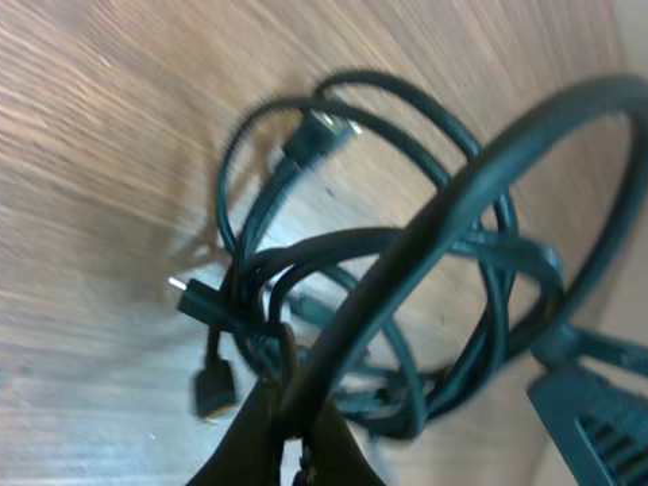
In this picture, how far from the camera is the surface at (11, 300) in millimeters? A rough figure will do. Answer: Its depth is about 157 mm.
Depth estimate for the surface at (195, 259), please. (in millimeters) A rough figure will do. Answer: 208 mm, roughly.
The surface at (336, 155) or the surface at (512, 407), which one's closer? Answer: The surface at (336, 155), by the look of it.
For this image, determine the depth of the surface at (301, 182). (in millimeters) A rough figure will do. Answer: Its depth is about 242 mm.
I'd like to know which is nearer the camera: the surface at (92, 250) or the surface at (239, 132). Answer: Closer: the surface at (92, 250)
